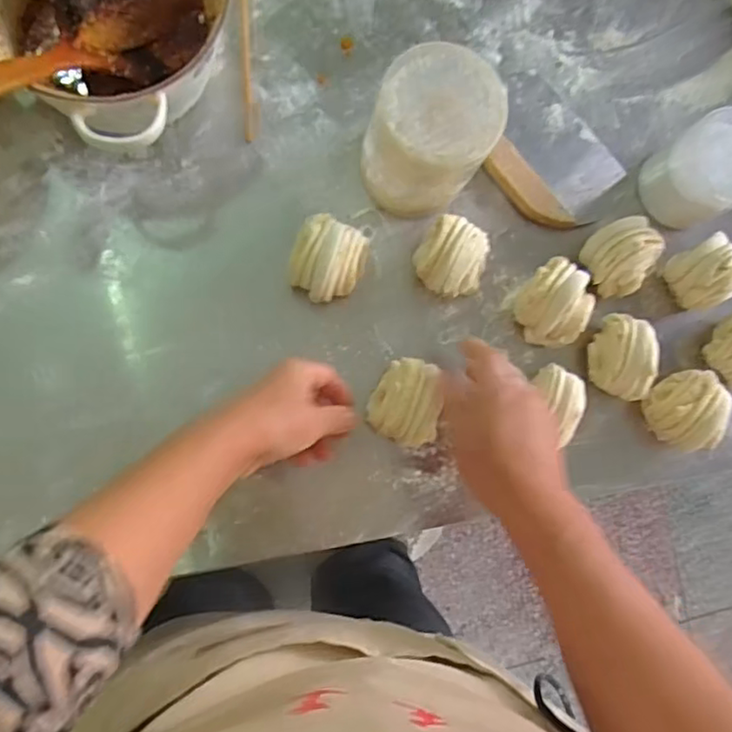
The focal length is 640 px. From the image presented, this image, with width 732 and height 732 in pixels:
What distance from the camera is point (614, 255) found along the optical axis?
564 mm

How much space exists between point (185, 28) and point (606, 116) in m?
0.402

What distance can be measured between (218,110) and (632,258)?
0.391 meters

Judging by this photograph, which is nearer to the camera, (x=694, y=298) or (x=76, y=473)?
(x=76, y=473)

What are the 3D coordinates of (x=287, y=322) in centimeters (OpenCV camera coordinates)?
(-6.9, -3.9, 56.4)

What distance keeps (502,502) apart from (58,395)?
369mm

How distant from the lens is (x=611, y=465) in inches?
23.25

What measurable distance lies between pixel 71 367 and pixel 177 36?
29.8cm

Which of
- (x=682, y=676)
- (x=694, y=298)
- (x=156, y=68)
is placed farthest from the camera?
(x=694, y=298)

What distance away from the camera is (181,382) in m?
0.546

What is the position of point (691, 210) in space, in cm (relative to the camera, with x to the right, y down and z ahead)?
(29.5, -14.1, 58.0)

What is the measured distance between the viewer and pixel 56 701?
0.292 m

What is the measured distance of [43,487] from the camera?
52.5 cm

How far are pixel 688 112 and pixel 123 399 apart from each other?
1.974ft

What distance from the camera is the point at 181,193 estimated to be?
1.844 feet

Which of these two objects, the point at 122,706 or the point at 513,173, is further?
the point at 513,173

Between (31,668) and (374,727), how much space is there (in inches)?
6.39

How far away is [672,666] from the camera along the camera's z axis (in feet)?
1.136

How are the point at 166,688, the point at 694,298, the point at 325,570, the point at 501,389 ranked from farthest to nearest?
1. the point at 325,570
2. the point at 694,298
3. the point at 501,389
4. the point at 166,688

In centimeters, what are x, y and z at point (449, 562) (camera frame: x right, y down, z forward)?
(17.2, 40.7, 132.8)

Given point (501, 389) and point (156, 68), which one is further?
point (156, 68)

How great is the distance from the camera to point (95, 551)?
325mm

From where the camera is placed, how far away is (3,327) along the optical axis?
1.734ft
